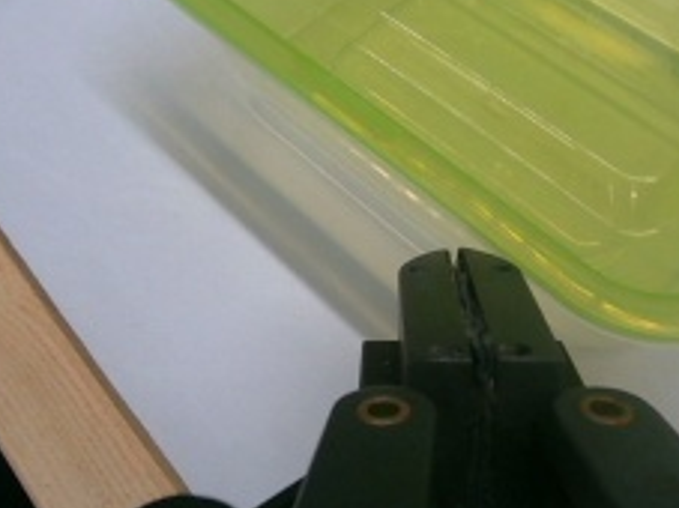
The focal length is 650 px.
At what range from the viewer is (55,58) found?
0.667 ft

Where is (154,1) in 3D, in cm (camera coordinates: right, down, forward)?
(-5.7, -7.8, 20.8)

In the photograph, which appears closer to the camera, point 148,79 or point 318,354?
point 318,354

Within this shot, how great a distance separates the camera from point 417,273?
107 mm

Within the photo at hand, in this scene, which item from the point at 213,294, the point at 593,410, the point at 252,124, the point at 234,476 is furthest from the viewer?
the point at 252,124

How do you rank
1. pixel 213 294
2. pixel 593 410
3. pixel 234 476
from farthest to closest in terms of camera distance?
pixel 213 294 > pixel 234 476 > pixel 593 410

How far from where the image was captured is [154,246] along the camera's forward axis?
0.550ft

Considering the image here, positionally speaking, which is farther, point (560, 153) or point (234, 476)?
point (560, 153)

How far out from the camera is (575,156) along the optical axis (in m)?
0.160

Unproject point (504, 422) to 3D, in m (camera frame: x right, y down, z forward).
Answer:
(0.020, 0.021, 0.077)

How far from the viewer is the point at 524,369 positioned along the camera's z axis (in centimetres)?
7.7

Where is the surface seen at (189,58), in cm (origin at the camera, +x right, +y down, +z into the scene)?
(-4.3, -5.7, 19.5)

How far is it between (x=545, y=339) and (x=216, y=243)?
10.1cm

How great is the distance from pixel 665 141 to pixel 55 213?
0.159 m

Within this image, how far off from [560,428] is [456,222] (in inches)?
3.64

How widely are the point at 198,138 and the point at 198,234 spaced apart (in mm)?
30

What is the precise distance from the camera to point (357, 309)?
151mm

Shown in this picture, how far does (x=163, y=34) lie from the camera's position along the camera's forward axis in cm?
20.2

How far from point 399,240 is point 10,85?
0.128 metres

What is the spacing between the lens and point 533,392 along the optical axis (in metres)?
0.077

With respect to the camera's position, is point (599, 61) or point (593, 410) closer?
point (593, 410)

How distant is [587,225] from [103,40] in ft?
0.498

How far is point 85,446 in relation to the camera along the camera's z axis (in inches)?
5.95
